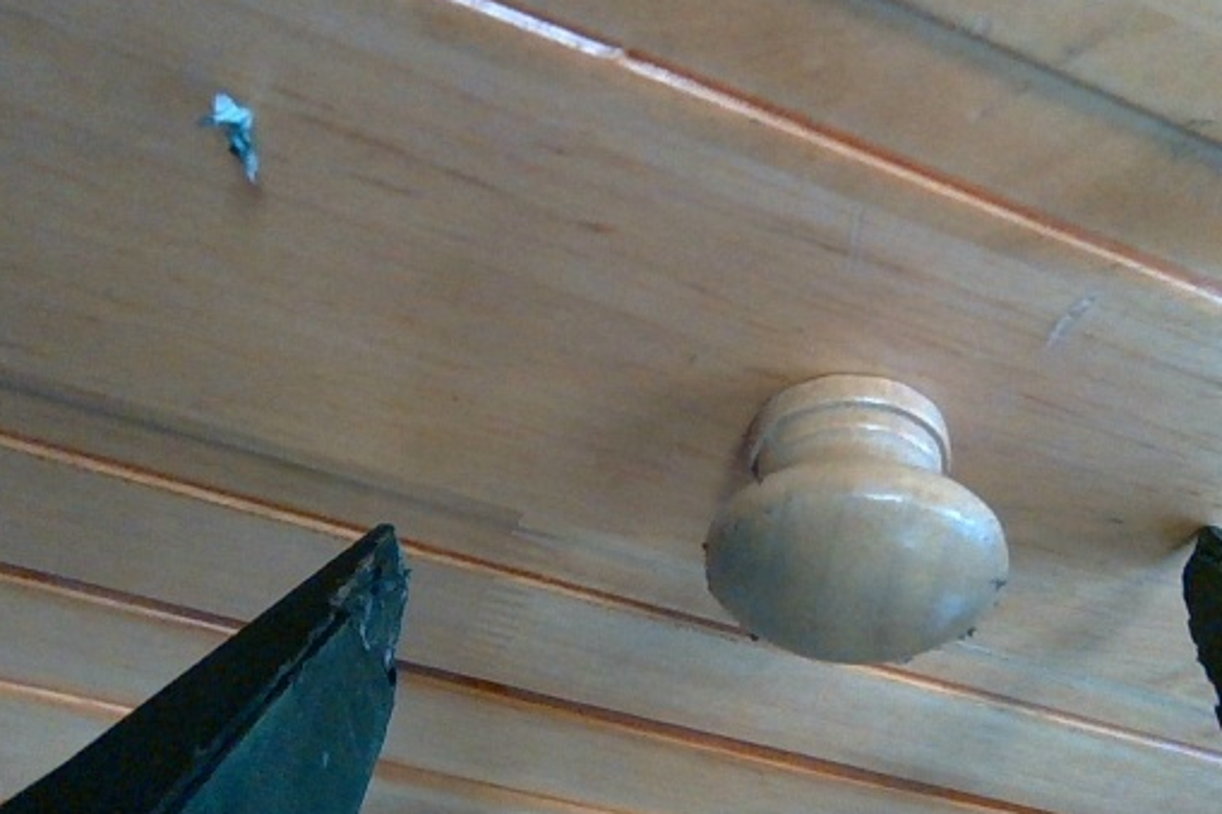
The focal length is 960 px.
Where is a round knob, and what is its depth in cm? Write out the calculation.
Position in the image: (853, 558)
Edge pixels: (816, 656), (924, 396)
Size in the image = √((924 - 816)² + (656 - 396)²) = 282 px
Physical size ≈ 2.5 cm
Distance from the camera = focal length · physical size / size in the image = 960 · 2.5 / 282 = 8.5 cm
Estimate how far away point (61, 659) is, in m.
0.14
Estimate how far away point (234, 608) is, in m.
0.13
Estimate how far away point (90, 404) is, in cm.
9.8
